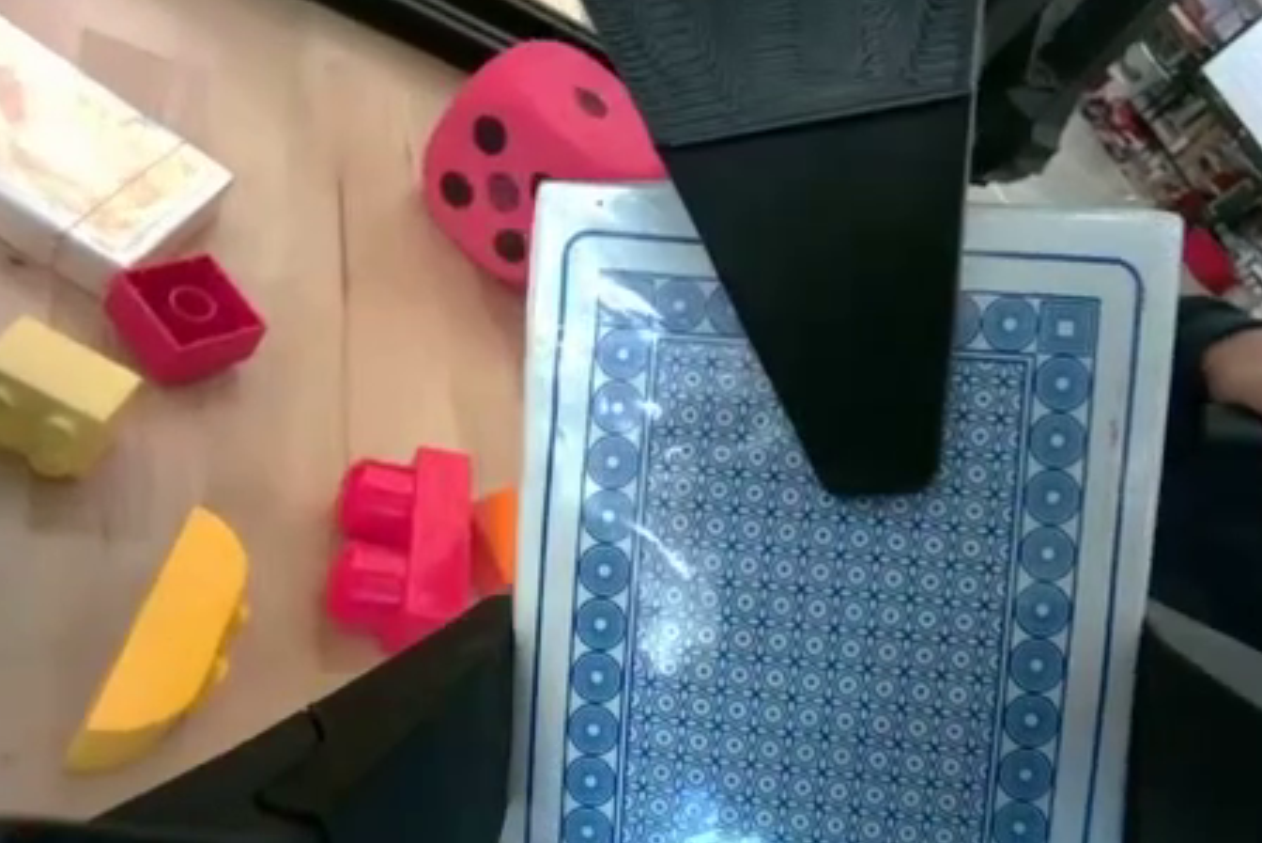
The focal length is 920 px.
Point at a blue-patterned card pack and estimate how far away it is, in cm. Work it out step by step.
Location: (823, 686)
Endpoints: (521, 572), (1142, 605)
Span in pixels = sqrt((1142 - 521)^2 + (605 - 572)^2) = 622 px
Physical span ≈ 6.3 cm
Distance = focal length * physical span / span in pixels = 920 * 6.3 / 622 = 9.3 cm
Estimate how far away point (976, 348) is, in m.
0.089
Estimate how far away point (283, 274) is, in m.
0.346
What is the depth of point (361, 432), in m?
0.332
